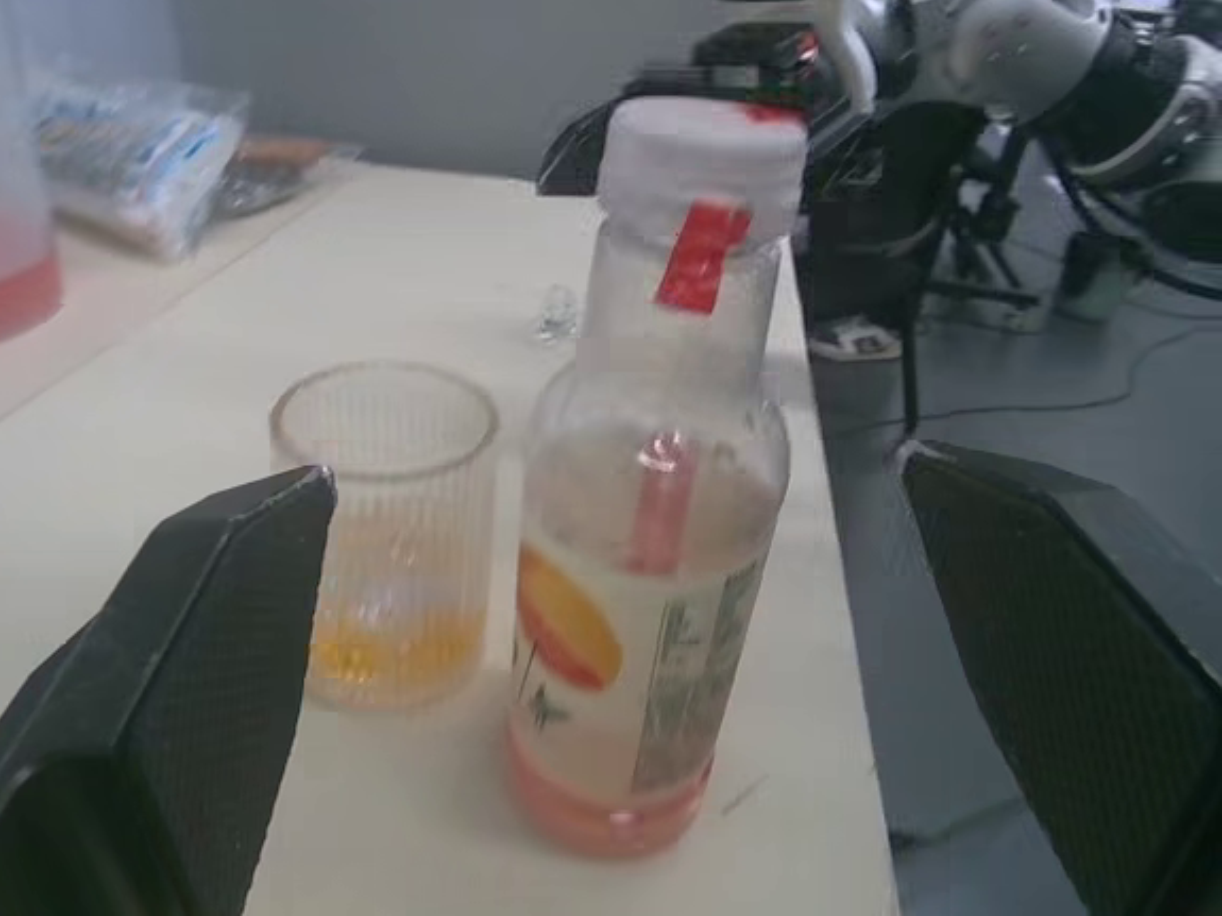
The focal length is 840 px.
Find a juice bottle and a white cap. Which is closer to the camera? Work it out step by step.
Juice bottle: pixel (657, 447), depth ≈ 18.3 cm
White cap: pixel (681, 151), depth ≈ 15.8 cm
Comparison: 15.8 < 18.3
Closer to the camera: white cap
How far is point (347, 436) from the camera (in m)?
0.268
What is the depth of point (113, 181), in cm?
55.9
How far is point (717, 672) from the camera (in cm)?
20.9
